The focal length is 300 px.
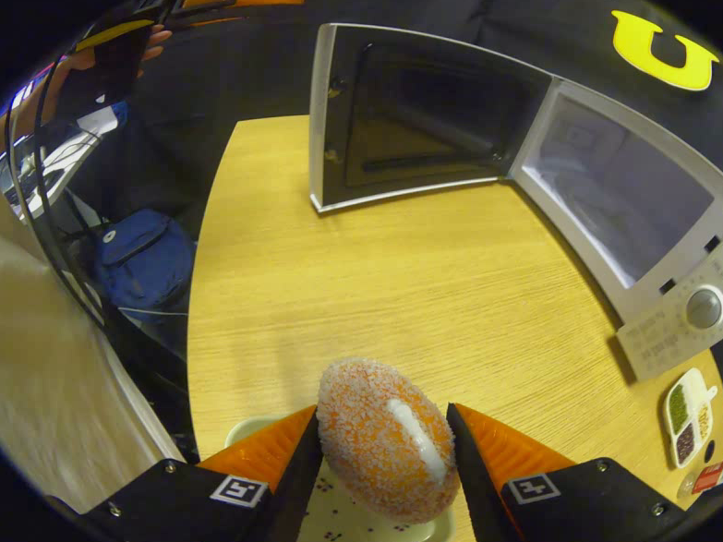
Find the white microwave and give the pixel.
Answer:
(701, 269)

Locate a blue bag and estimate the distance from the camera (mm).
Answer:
(142, 259), 686 mm

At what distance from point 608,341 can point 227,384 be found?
39.8 cm

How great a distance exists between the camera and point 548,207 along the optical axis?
0.387 meters

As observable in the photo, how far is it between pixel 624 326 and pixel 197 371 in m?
0.435

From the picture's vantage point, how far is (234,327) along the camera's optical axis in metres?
0.237

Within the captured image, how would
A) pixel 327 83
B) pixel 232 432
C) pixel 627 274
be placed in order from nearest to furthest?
pixel 232 432, pixel 327 83, pixel 627 274

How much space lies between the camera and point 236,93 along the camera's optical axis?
33.06 inches

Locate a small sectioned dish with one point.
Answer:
(687, 407)

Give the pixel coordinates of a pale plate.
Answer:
[364, 532]

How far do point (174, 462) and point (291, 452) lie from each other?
47mm

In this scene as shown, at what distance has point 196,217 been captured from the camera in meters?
1.060

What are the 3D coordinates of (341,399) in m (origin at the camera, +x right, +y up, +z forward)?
(-0.010, -0.064, 0.120)

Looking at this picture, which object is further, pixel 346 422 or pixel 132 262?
pixel 132 262

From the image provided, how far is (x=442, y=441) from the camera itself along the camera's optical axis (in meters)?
0.103

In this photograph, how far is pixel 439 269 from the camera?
0.984 ft

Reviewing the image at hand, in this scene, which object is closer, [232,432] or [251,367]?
[232,432]

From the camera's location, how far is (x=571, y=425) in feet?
0.609

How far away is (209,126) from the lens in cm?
87.0

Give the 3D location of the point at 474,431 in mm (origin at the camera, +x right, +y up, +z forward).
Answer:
(48, -78, 104)

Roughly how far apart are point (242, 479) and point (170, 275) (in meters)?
0.769
